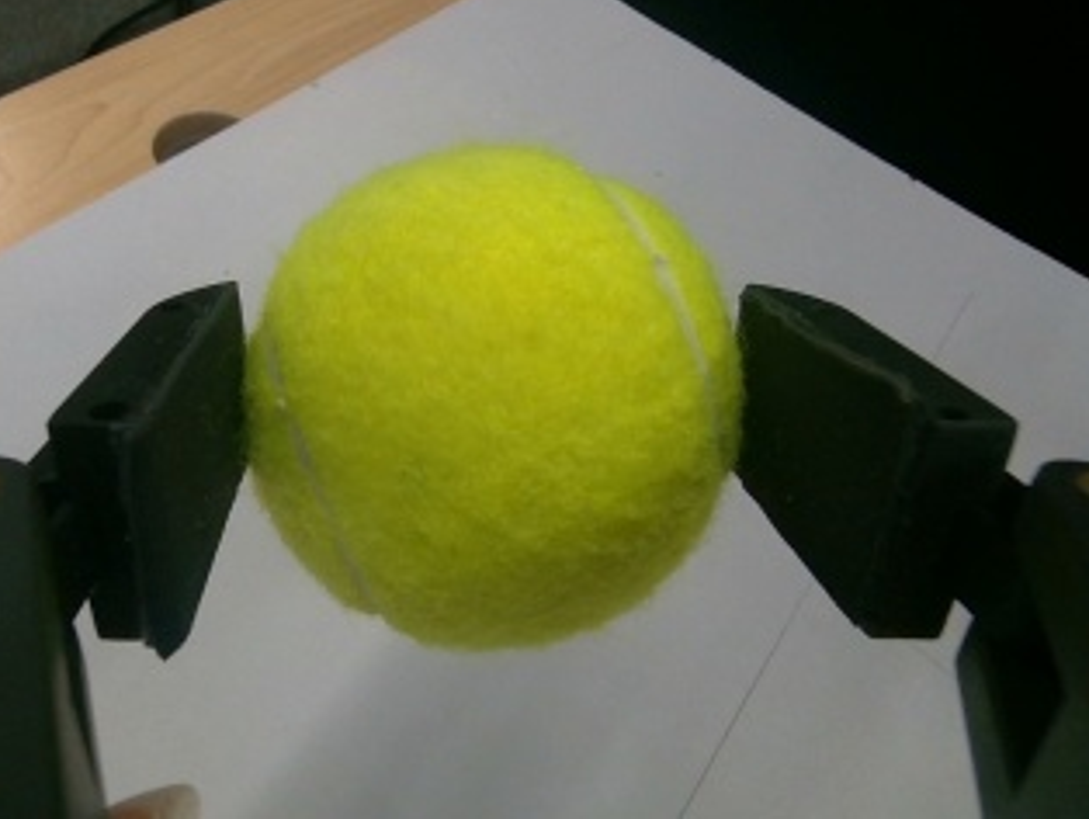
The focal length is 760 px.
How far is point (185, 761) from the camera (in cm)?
20.4
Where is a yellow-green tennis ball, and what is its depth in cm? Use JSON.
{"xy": [494, 376], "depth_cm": 6.9}
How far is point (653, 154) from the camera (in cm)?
37.4
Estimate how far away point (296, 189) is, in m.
0.324
